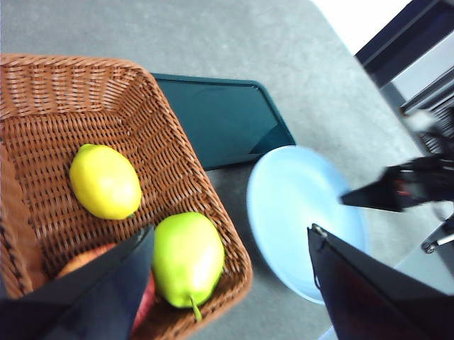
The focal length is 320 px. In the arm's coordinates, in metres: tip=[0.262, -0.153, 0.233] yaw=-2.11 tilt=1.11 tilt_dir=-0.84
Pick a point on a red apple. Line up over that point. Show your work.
Red apple: pixel (147, 304)
Going straight down, the gripper lands at: (104, 335)
Offset right in the picture ≈ 0.019 m
Offset up in the picture ≈ 0.016 m
Picture right, in the arm's axes = (cos(yaw), sin(yaw)) = (cos(-2.11), sin(-2.11)) = (-0.513, -0.858)
Picture up, in the arm's axes = (-sin(yaw), cos(yaw)) = (0.858, -0.513)
Move = offset right × picture right + offset up × picture up = 0.019 × (-0.513, -0.858) + 0.016 × (0.858, -0.513) = (0.004, -0.025) m
New position = tip + move = (0.262, -0.153) + (0.004, -0.025) = (0.266, -0.178) m
Length of the move = √(0.004² + (-0.025)²) = 0.025 m
Already lined up (within 0.02 m)? 0.025 ≥ 0.02, so no
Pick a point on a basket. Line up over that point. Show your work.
Basket: pixel (64, 103)
Going straight down, the gripper lands at: (104, 335)
Offset right in the picture ≈ -0.100 m
Offset up in the picture ≈ 0.218 m
Picture right, in the arm's axes = (cos(yaw), sin(yaw)) = (cos(-2.11), sin(-2.11)) = (-0.513, -0.858)
Picture up, in the arm's axes = (-sin(yaw), cos(yaw)) = (0.858, -0.513)
Move = offset right × picture right + offset up × picture up = -0.100 × (-0.513, -0.858) + 0.218 × (0.858, -0.513) = (0.238, -0.026) m
New position = tip + move = (0.262, -0.153) + (0.238, -0.026) = (0.500, -0.179) m
Length of the move = √(0.238² + (-0.026)²) = 0.239 m
Already lined up (within 0.02 m)? 0.239 ≥ 0.02, so no
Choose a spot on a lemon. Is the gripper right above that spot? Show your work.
Lemon: pixel (103, 176)
Going straight down, the gripper lands at: (104, 335)
Offset right in the picture ≈ -0.043 m
Offset up in the picture ≈ 0.115 m
Picture right, in the arm's axes = (cos(yaw), sin(yaw)) = (cos(-2.11), sin(-2.11)) = (-0.513, -0.858)
Picture up, in the arm's axes = (-sin(yaw), cos(yaw)) = (0.858, -0.513)
Move = offset right × picture right + offset up × picture up = -0.043 × (-0.513, -0.858) + 0.115 × (0.858, -0.513) = (0.121, -0.022) m
New position = tip + move = (0.262, -0.153) + (0.121, -0.022) = (0.383, -0.175) m
Length of the move = √(0.121² + (-0.022)²) = 0.123 m
Lined up (within 0.02 m)? 0.123 ≥ 0.02, so no
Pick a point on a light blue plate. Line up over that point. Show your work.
Light blue plate: pixel (295, 187)
Going straight down, the gripper lands at: (104, 335)
Offset right in the picture ≈ 0.226 m
Offset up in the picture ≈ 0.222 m
Picture right, in the arm's axes = (cos(yaw), sin(yaw)) = (cos(-2.11), sin(-2.11)) = (-0.513, -0.858)
Picture up, in the arm's axes = (-sin(yaw), cos(yaw)) = (0.858, -0.513)
Move = offset right × picture right + offset up × picture up = 0.226 × (-0.513, -0.858) + 0.222 × (0.858, -0.513) = (0.075, -0.308) m
New position = tip + move = (0.262, -0.153) + (0.075, -0.308) = (0.337, -0.461) m
Length of the move = √(0.075² + (-0.308)²) = 0.317 m
Already lined up (within 0.02 m)? 0.317 ≥ 0.02, so no
